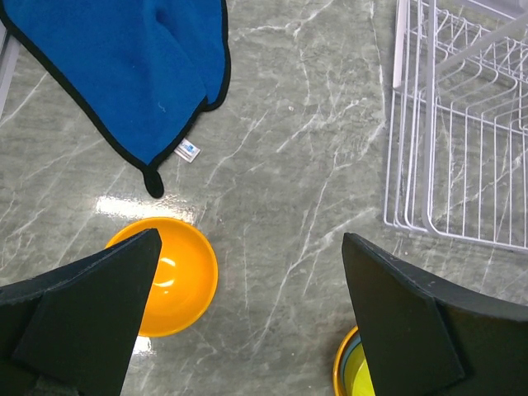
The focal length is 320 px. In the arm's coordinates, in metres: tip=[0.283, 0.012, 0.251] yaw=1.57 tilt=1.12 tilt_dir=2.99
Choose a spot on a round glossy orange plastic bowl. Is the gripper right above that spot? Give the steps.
Round glossy orange plastic bowl: at (186, 278)
Going straight down, the gripper lands at: (206, 255)
Error right in the picture ≈ -0.017 m
Error up in the picture ≈ -0.023 m
Picture right, in the arm's axes = (cos(yaw), sin(yaw)) = (cos(1.57), sin(1.57)) = (0.001, 1.000)
Picture up, in the arm's axes = (-sin(yaw), cos(yaw)) = (-1.000, 0.001)
Move = error right × picture right + error up × picture up = -0.017 × (0.001, 1.000) + (-0.023) × (-1.000, 0.001) = (0.023, -0.017) m
Goal = tip + move = (0.283, 0.012) + (0.023, -0.017) = (0.306, -0.005) m
Length of the move = √(0.023² + (-0.017)²) = 0.029 m
Lined up (within 0.02 m)? 0.029 ≥ 0.02, so no
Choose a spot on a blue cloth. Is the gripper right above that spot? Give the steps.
Blue cloth: at (143, 63)
Going straight down, the gripper lands at: (206, 255)
Error right in the picture ≈ -0.081 m
Error up in the picture ≈ 0.225 m
Picture right, in the arm's axes = (cos(yaw), sin(yaw)) = (cos(1.57), sin(1.57)) = (0.001, 1.000)
Picture up, in the arm's axes = (-sin(yaw), cos(yaw)) = (-1.000, 0.001)
Move = error right × picture right + error up × picture up = -0.081 × (0.001, 1.000) + 0.225 × (-1.000, 0.001) = (-0.225, -0.081) m
Goal = tip + move = (0.283, 0.012) + (-0.225, -0.081) = (0.058, -0.069) m
Length of the move = √((-0.225)² + (-0.081)²) = 0.239 m
Lined up (within 0.02 m)? 0.239 ≥ 0.02, so no
